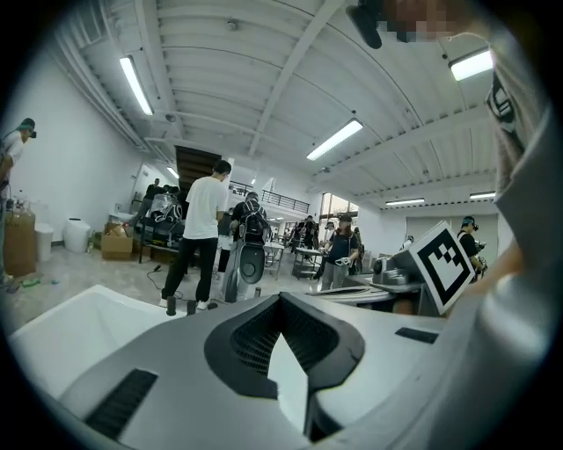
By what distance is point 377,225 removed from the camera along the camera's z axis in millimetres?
4862

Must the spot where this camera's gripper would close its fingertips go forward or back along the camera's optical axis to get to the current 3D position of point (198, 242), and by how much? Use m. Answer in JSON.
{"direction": "forward", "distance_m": 1.197}

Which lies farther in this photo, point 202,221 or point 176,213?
point 176,213

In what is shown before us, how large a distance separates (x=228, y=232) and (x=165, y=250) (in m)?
1.41

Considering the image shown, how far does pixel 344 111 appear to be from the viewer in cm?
140.3

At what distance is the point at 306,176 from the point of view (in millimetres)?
3487

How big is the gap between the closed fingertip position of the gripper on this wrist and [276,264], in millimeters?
3258

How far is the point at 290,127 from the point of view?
6.544 feet

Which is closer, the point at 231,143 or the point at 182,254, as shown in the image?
the point at 182,254

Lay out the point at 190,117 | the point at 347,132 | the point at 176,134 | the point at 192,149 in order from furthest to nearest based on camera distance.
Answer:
the point at 192,149 → the point at 176,134 → the point at 190,117 → the point at 347,132

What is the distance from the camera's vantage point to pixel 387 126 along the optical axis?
53.91 inches

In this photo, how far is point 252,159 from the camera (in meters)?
2.88

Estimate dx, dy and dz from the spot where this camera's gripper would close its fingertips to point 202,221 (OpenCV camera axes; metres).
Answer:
(-0.840, -0.093, 1.168)

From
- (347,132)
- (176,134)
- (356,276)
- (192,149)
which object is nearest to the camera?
(356,276)

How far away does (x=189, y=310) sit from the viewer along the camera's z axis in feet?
1.51

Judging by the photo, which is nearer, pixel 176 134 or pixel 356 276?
pixel 356 276

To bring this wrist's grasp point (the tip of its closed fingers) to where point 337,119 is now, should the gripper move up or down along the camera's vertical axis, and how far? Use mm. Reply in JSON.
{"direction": "up", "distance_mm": 1652}

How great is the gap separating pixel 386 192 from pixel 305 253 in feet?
10.00

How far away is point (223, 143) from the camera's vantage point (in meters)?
2.55

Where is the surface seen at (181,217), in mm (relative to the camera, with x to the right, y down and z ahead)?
(-1820, -149, 2078)

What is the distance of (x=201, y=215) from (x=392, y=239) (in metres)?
6.03

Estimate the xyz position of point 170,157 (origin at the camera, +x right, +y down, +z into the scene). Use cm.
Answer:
(-330.6, -201.9, 299.0)

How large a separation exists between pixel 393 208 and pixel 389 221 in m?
0.55

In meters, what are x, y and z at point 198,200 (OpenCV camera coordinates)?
(-0.869, -0.260, 1.239)

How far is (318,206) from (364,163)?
3.07 metres

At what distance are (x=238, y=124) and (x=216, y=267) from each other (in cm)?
265.7

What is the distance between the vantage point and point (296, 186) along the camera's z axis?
5.05 meters
